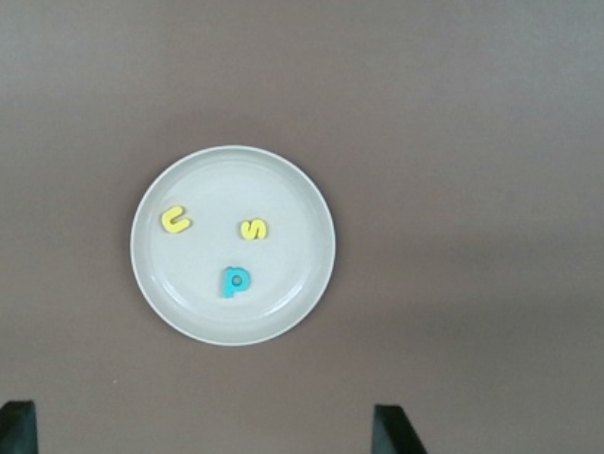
Q1. distance camera the plate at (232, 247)
I need it in cm. Number only.
A1. 57.1

Q2. is it lined up with the plate within 1 centimetre or not
Write 1 for yes and 0 for no.
A2. 0

